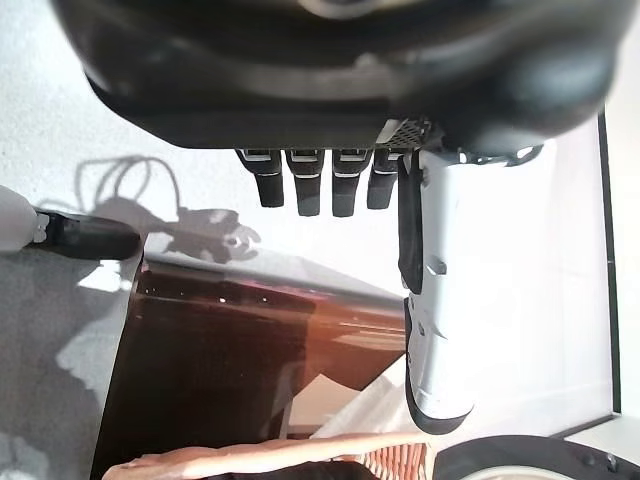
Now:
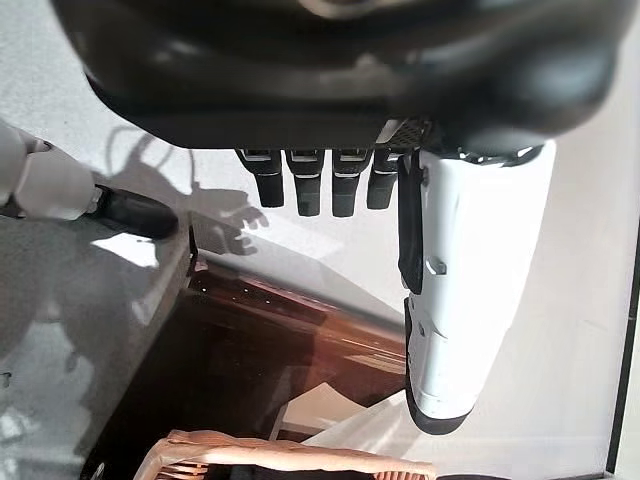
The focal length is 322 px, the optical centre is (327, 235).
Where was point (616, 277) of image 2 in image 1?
[591, 226]
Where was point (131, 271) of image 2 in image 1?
[98, 298]
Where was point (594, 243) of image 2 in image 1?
[565, 196]
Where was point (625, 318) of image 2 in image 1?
[605, 264]
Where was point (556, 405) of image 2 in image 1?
[555, 358]
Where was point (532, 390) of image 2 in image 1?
[530, 348]
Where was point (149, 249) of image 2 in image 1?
[116, 272]
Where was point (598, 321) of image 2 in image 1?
[581, 271]
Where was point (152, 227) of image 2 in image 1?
[114, 248]
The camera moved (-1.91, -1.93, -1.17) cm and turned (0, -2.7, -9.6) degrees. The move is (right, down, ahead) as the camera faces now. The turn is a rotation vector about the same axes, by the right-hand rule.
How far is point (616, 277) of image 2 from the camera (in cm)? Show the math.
Same point in image 1: (591, 226)
Lens distortion: small
With the camera's turn undone = (591, 226) rotated by (0, 2.7, 9.6) degrees = (615, 273)
Shift in y = 273 - 277 = -4 px, too small to triangulate
Depth by eye: about 132.3 cm
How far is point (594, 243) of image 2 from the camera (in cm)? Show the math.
Same point in image 1: (565, 196)
Lens distortion: small
With the camera's turn undone = (565, 196) rotated by (0, 2.7, 9.6) degrees = (593, 238)
Shift in y = 238 - 243 = -5 px, too small to triangulate
Depth by eye: about 124.1 cm
